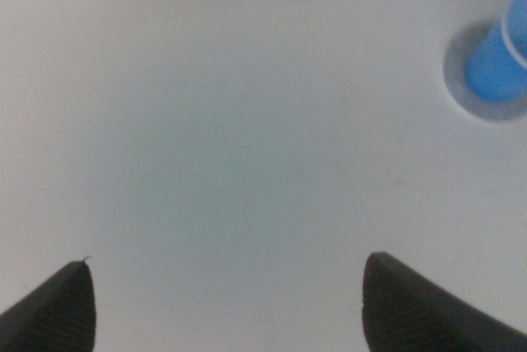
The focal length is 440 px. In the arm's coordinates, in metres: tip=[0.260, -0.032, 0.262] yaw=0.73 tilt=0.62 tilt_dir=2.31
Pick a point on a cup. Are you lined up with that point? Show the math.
Cup: at (498, 67)
Going straight down, the gripper lands at: (230, 284)
Offset right in the image ~ 0.218 m
Offset up in the image ~ 0.157 m
Image right, in the arm's axes = (cos(yaw), sin(yaw)) = (cos(0.73), sin(0.73)) = (0.745, 0.667)
Image up, in the arm's axes = (-sin(yaw), cos(yaw)) = (-0.667, 0.745)
Move = offset right * image right + offset up * image up = 0.218 * (0.745, 0.667) + 0.157 * (-0.667, 0.745) = (0.058, 0.262) m
Goal = tip + move = (0.260, -0.032) + (0.058, 0.262) = (0.318, 0.230) m
Length of the move = sqrt(0.058**2 + 0.262**2) = 0.268 m
Lined up (within 0.02 m)? 0.268 >= 0.02, so no
